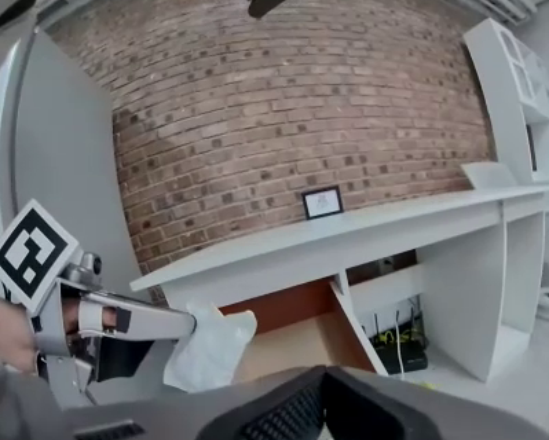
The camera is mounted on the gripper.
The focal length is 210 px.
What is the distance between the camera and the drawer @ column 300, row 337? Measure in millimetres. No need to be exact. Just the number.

410

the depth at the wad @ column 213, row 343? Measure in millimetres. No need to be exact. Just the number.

182

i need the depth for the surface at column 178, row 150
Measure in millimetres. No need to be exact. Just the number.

888

